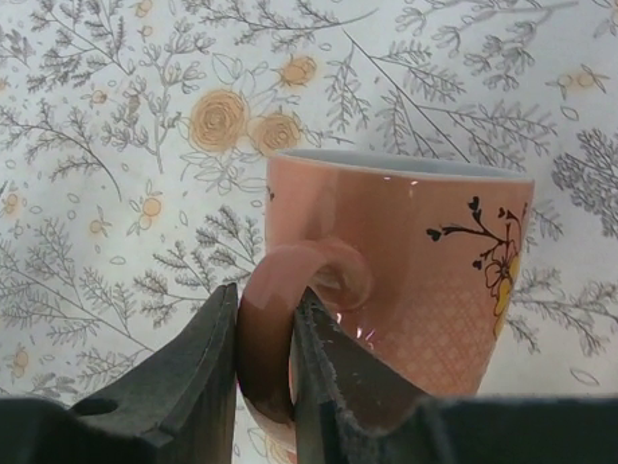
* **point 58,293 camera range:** 35.9 centimeters.
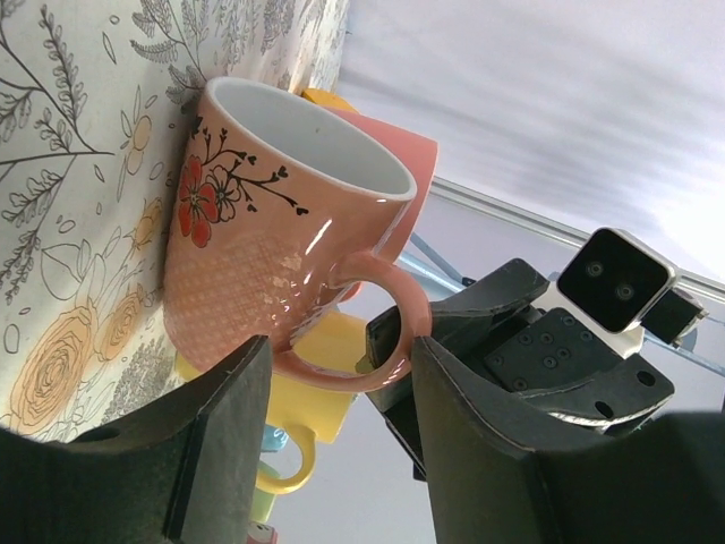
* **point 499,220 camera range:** 99.1 centimeters.
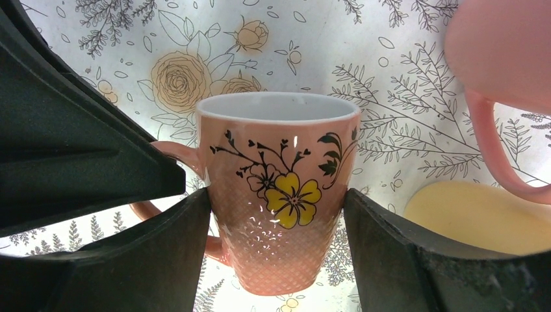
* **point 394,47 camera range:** 17.3 centimeters.
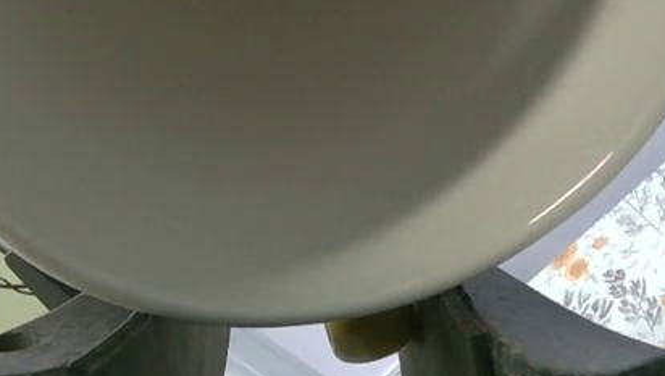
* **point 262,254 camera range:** 8.8 centimeters.
